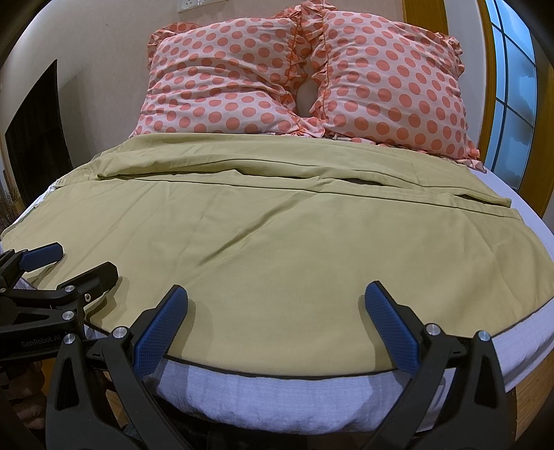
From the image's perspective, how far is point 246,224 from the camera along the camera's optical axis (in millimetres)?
167

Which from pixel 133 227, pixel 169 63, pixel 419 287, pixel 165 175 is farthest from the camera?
pixel 169 63

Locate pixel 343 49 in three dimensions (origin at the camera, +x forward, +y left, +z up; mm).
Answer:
(330, -145, 382)

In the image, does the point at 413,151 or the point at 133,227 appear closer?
the point at 133,227

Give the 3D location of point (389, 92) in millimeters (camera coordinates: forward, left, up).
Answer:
(311, -217, 255)

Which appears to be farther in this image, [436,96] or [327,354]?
[436,96]

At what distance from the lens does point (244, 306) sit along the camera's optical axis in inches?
4.31

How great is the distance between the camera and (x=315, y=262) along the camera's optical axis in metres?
0.14

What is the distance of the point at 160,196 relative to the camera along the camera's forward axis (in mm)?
209

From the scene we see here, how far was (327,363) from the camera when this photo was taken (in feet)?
0.27

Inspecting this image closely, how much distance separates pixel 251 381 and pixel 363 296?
0.08 metres

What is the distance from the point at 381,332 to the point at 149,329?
10.1 cm

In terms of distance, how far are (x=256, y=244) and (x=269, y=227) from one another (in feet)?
0.07

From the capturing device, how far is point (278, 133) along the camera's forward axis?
412 mm

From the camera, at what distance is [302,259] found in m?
0.14

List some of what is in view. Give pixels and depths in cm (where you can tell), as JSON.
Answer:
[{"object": "bed cover", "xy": [277, 391], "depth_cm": 7.1}, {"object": "wall", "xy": [104, 52]}]

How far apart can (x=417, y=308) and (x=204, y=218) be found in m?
0.17

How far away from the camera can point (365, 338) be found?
0.296 feet
